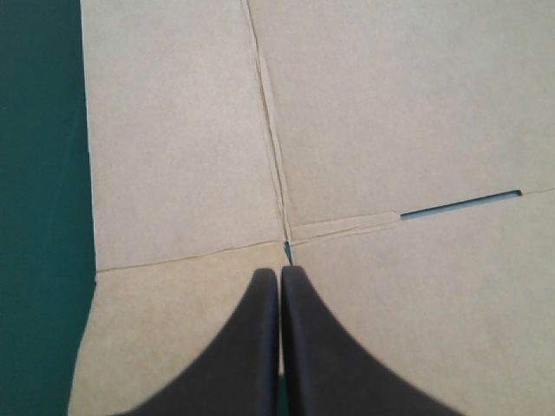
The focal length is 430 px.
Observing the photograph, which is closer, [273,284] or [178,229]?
[273,284]

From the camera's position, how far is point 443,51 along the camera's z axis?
234 millimetres

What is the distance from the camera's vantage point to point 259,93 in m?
0.244

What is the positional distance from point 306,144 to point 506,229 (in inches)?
4.03

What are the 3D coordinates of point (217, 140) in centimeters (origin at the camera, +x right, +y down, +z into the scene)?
(-3.2, -2.6, 23.8)

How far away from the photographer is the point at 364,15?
25.0 centimetres

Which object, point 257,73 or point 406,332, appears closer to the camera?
point 406,332

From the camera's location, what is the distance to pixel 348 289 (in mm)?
199

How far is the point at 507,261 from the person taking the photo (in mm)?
192

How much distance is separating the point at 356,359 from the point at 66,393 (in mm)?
173

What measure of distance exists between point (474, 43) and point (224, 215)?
0.162 meters

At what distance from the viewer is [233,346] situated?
0.257 ft

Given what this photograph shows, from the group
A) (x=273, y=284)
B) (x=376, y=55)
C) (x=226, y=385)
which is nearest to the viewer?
(x=226, y=385)

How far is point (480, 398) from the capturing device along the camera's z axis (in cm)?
17.5

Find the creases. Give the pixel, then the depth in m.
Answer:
[286,238], 0.212 m

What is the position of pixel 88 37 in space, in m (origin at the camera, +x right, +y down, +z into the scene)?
(-0.120, -0.096, 0.280)

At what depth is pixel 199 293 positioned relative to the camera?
0.648 feet

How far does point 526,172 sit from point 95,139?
22.7cm
